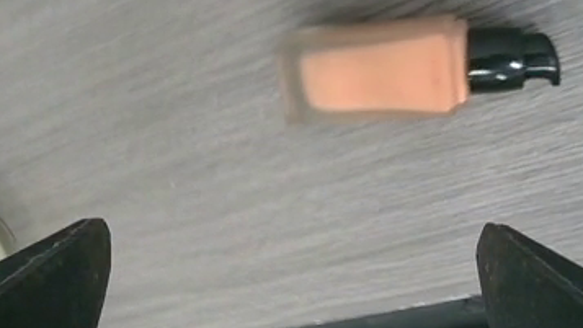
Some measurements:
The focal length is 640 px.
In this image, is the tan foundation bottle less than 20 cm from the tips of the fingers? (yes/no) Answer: Yes.
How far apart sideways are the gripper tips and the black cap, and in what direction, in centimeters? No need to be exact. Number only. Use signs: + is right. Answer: 7
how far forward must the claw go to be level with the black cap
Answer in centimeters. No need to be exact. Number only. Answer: 9
